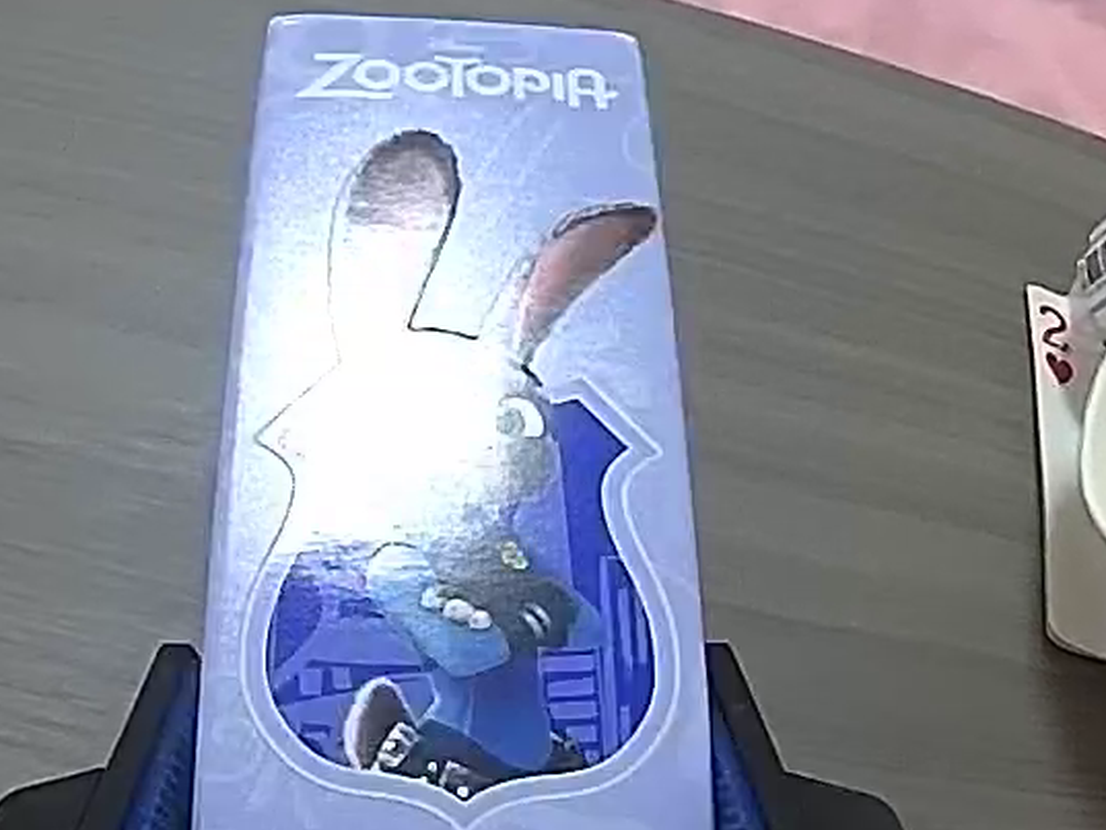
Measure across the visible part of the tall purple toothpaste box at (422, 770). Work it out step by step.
Physical size ≈ 4.1 cm
Endpoints: (198, 770), (707, 770)
Apparent size = 707 - 198 = 509 px
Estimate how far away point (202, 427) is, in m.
0.190
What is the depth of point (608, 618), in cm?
10.6
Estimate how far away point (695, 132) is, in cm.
24.9
